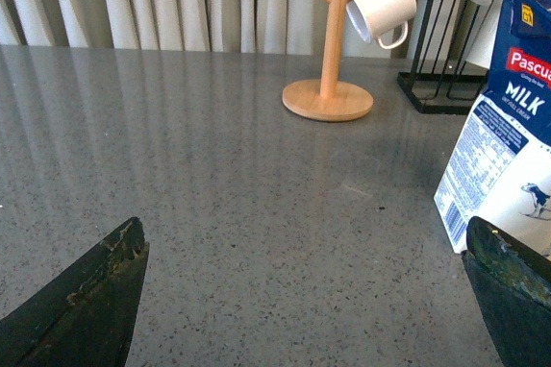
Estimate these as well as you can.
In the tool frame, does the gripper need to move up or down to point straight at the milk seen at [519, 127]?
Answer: down
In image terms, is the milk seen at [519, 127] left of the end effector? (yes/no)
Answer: No.
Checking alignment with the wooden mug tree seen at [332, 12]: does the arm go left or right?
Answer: right
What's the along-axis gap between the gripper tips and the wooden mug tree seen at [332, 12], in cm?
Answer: 41.3
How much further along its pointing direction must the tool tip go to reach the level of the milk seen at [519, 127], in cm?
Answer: 14.7
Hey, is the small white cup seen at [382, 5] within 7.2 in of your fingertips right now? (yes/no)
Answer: No.
